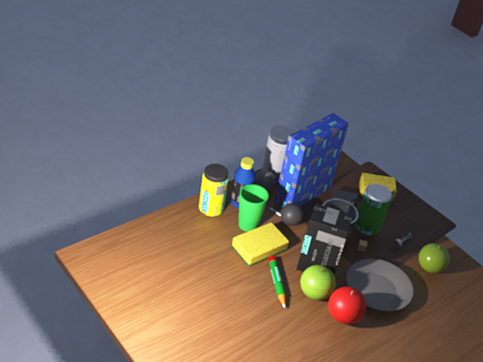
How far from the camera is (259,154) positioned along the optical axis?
3.131m

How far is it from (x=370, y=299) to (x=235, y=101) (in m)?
1.900

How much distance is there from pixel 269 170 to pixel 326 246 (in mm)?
349

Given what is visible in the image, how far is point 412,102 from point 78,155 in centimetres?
167.6

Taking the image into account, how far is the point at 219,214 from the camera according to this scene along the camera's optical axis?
1790 mm

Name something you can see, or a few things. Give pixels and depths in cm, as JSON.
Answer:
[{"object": "jar", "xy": [213, 189], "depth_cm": 172.6}, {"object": "can", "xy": [373, 209], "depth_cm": 175.0}]

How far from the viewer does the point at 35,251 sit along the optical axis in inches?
100.43

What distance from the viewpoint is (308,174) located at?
178.8cm

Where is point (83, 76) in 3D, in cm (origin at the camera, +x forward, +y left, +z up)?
(339.7, 74.4, 49.2)

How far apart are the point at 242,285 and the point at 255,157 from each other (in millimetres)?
1510

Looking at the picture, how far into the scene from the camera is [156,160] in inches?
118.52

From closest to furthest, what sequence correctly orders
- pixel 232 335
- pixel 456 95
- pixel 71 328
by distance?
pixel 232 335 → pixel 71 328 → pixel 456 95

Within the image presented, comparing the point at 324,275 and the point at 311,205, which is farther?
the point at 311,205

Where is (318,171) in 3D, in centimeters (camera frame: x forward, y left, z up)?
(181.8, -19.3, 2.4)

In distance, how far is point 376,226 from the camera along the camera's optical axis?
70.45 inches

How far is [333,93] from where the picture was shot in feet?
11.712

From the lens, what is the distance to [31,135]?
3.026 metres
